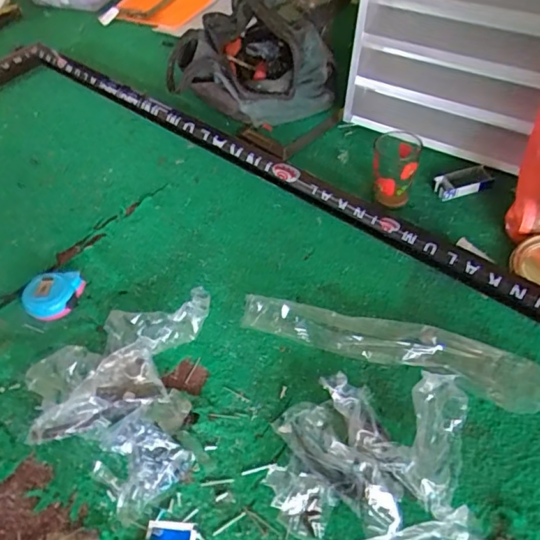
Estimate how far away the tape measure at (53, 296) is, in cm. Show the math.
Edge pixels: (21, 295), (80, 295)
True size: about 7.9 cm
Size in pixels = 80 - 21 = 59 px
Focal length: about 510 px
Distance from the camera = focal length * true size / size in pixels = 510 * 7.9 / 59 = 68.3 cm
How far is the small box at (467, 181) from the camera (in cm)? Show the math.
Edge pixels: (433, 190), (491, 175)
True size: about 9.0 cm
Size in pixels = sqrt((491 - 433)^2 + (190 - 175)^2) = 60 px
Distance from the camera = focal length * true size / size in pixels = 510 * 9.0 / 60 = 76.5 cm
